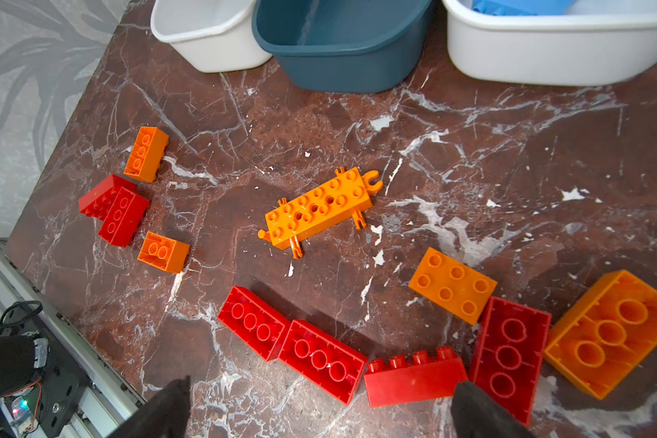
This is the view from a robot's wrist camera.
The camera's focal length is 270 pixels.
depth of the shorter orange brick seen at (x=164, y=252)
In centimetres, please. Reply in plain English.
The camera is 29.7cm from the shorter orange brick seen at (x=164, y=252).
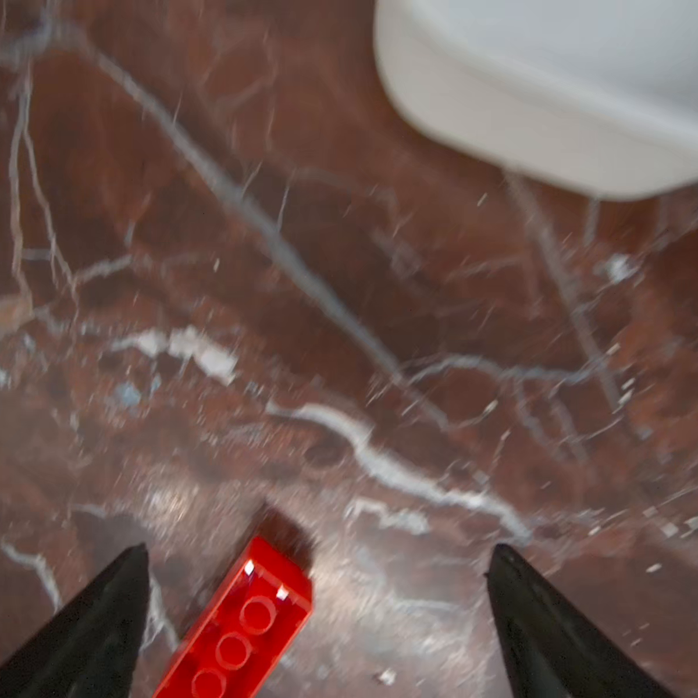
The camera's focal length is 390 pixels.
depth of the red lego
In centimetres, please. Reply in plain English.
The camera is 15.1cm from the red lego.
